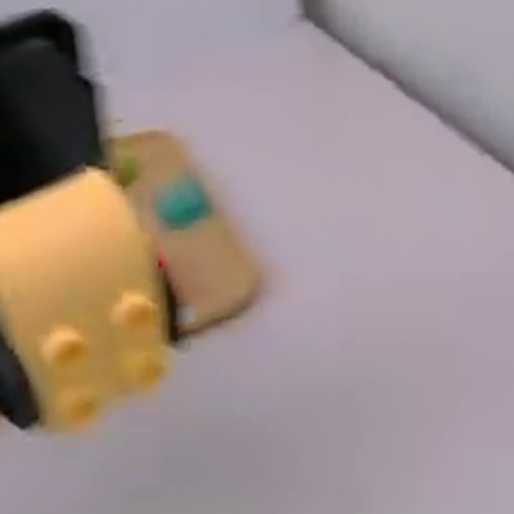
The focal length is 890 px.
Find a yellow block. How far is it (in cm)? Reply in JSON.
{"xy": [62, 259], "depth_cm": 17.6}
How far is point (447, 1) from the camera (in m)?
0.677
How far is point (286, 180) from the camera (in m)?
0.684
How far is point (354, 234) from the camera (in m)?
0.608
